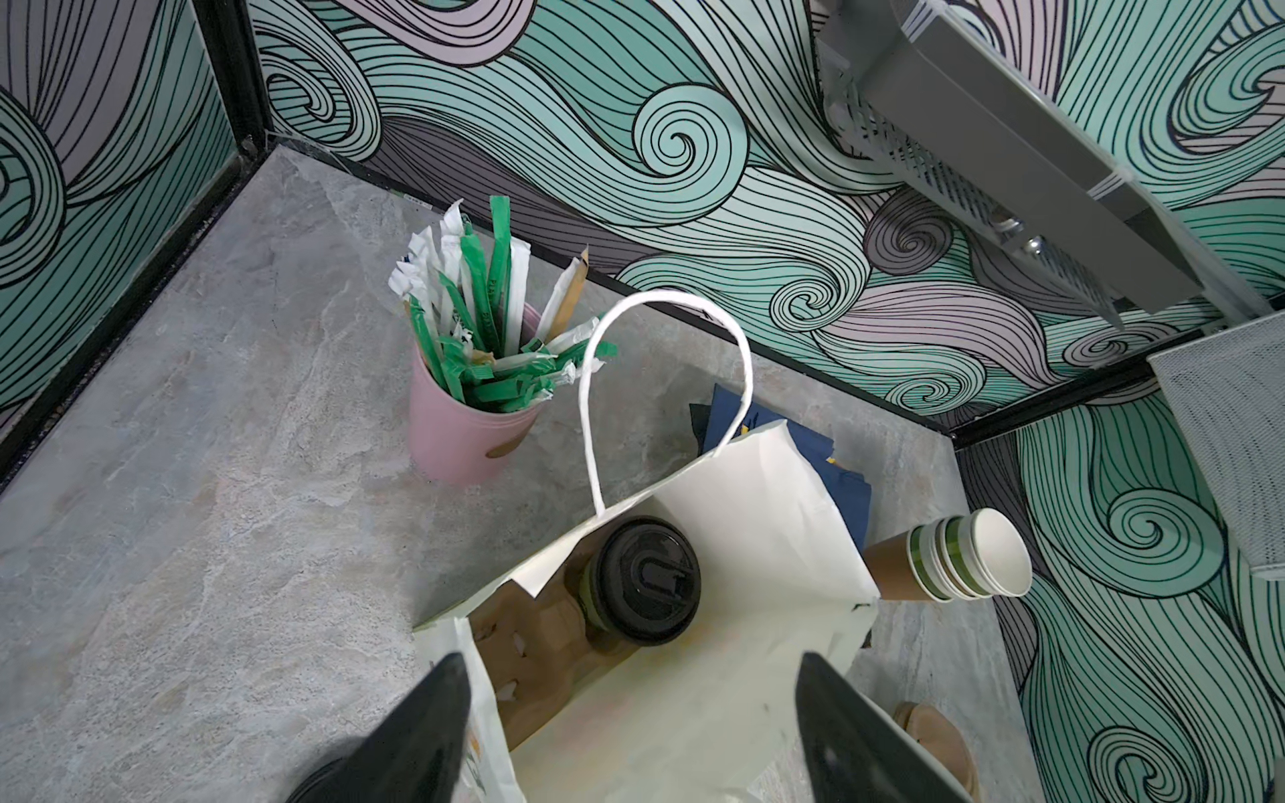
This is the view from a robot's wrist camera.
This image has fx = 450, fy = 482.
How much is the width of the lid @ (x=644, y=561), in centimeters? Reply in plain English.
My estimate is 8.1 cm.

I'd like the distance from the camera to the paper bag @ (x=765, y=525). Measure in centimeters. Reply in plain English.
30.0 cm, roughly.

